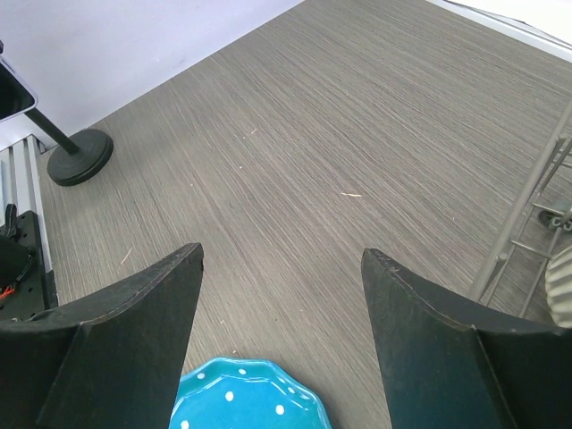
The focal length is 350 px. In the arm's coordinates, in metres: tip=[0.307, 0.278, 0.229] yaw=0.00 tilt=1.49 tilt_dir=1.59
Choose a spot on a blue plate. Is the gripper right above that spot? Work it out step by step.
Blue plate: at (231, 393)
Spot straight below the gripper: (336, 364)
Gap right in the picture ≈ -0.097 m
Gap up in the picture ≈ -0.023 m
Picture right, in the arm's axes = (cos(yaw), sin(yaw)) = (cos(0.00), sin(0.00)) = (1.000, 0.000)
Picture up, in the arm's axes = (-sin(yaw), cos(yaw)) = (0.000, 1.000)
Move = gap right · picture right + gap up · picture up = -0.097 · (1.000, 0.000) + (-0.023) · (0.000, 1.000) = (-0.097, -0.023) m
Target = tip + move = (0.307, 0.278) + (-0.097, -0.023) = (0.210, 0.255) m
Distance to move = √((-0.097)² + (-0.023)²) = 0.100 m
Lined up (within 0.02 m)? 0.100 ≥ 0.02, so no
